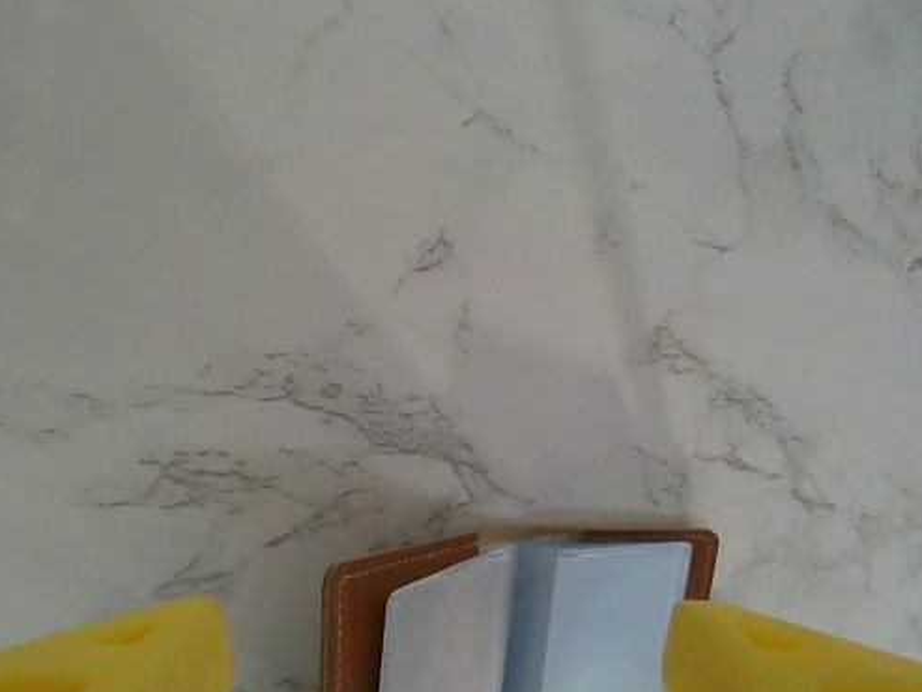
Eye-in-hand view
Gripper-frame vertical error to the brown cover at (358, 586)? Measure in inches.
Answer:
Move 1.5 in down.
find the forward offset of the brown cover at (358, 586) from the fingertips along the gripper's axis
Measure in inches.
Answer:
About 1.9 in along the axis.
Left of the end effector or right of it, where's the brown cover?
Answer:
Left, I think.
